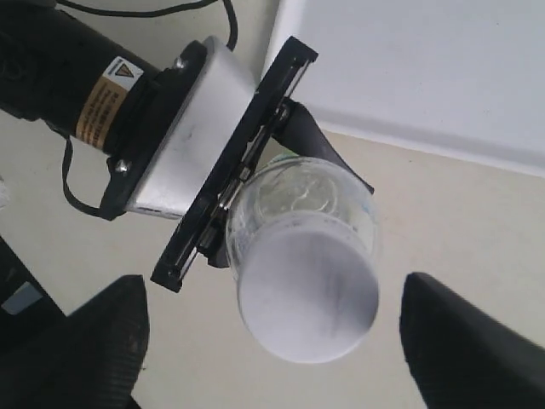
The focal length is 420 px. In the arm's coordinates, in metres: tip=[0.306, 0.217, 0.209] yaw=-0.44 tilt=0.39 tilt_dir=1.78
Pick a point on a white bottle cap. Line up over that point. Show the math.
White bottle cap: pixel (306, 299)
Going straight down, the gripper lands at: (276, 305)
Offset right in the image ≈ 0.011 m
Offset up in the image ≈ 0.010 m
Image right, in the arm's axes = (cos(yaw), sin(yaw)) = (cos(-0.44), sin(-0.44)) = (0.905, -0.426)
Image up, in the arm's axes = (-sin(yaw), cos(yaw)) = (0.426, 0.905)
Move = offset right × image right + offset up × image up = 0.011 × (0.905, -0.426) + 0.010 × (0.426, 0.905) = (0.014, 0.004) m
Target = tip + move = (0.306, 0.217) + (0.014, 0.004) = (0.320, 0.221) m
Length of the move = √(0.014² + 0.004²) = 0.015 m
Lined up already (within 0.02 m)? 0.015 < 0.02, so yes
